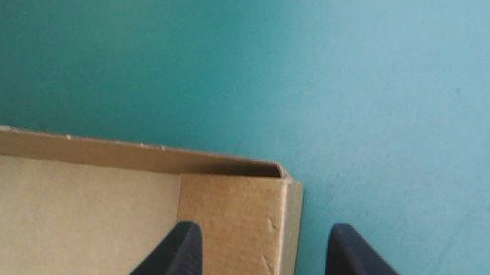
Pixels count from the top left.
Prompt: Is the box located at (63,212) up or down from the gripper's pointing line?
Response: down

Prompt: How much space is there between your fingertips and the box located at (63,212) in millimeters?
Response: 293

